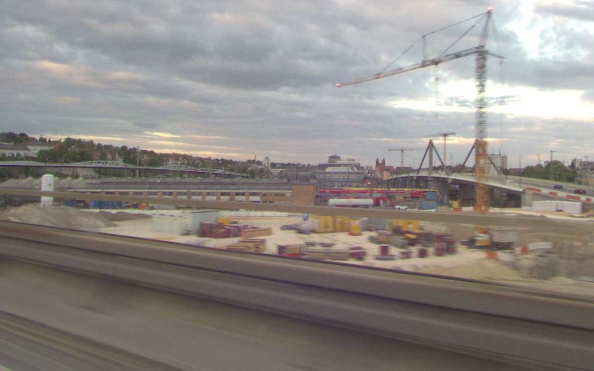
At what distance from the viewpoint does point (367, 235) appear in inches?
2606

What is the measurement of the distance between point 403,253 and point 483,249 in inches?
1057

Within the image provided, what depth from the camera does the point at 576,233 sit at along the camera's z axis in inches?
2990

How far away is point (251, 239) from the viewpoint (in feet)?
179

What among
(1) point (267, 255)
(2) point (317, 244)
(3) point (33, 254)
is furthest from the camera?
(2) point (317, 244)

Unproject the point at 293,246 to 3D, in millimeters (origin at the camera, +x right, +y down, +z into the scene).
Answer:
(-218, 6027, 50462)

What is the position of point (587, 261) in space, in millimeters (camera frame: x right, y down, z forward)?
(44408, 11225, 70601)

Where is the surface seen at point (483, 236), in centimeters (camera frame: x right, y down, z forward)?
(2806, 734, 7043)

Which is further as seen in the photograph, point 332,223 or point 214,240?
point 332,223

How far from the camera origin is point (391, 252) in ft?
175

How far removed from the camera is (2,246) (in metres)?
5.65

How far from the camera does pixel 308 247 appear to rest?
164ft

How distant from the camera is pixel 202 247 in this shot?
54686 millimetres

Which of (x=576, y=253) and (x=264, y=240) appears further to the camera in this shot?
(x=576, y=253)

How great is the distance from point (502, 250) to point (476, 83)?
24.9 m

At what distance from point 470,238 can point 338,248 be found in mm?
35844

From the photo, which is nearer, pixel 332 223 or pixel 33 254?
pixel 33 254

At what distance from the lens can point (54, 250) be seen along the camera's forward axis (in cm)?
508

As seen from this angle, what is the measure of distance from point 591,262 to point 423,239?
32.6 meters

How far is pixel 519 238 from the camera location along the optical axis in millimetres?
77953

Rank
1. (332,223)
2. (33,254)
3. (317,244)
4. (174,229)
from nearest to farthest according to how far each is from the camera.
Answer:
(33,254) < (317,244) < (332,223) < (174,229)

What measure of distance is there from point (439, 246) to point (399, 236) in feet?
50.8

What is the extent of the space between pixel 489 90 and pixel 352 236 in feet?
101
